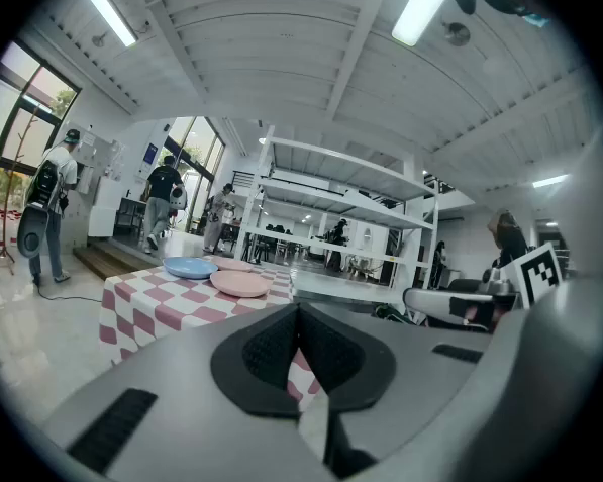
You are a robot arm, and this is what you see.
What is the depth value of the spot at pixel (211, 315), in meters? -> 0.348 meters
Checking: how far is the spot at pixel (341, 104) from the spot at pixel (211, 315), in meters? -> 2.481 meters
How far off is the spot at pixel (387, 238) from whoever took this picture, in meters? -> 4.048 meters
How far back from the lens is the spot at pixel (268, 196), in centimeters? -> 176.8 centimeters
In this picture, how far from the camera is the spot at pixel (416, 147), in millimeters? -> 1895 millimeters
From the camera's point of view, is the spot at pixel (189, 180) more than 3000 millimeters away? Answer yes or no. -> yes
